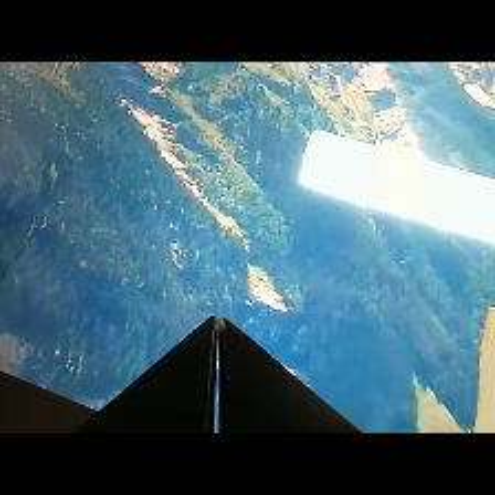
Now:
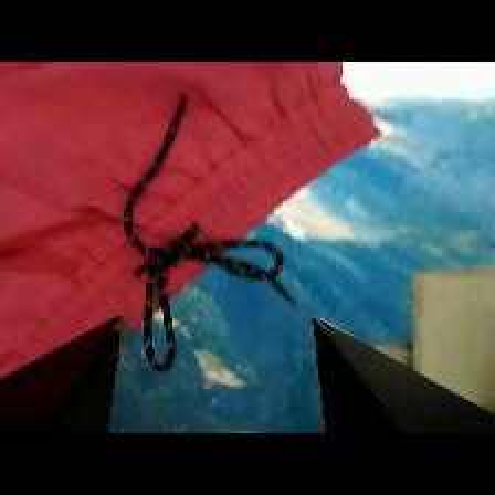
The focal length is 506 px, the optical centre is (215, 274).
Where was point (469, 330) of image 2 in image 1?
out of view
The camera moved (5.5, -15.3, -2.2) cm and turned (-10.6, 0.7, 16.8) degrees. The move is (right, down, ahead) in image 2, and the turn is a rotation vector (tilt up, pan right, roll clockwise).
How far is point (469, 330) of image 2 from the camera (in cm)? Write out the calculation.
In image 1: out of view, so can't triangulate
Depth by eye ≈ 32.7 cm
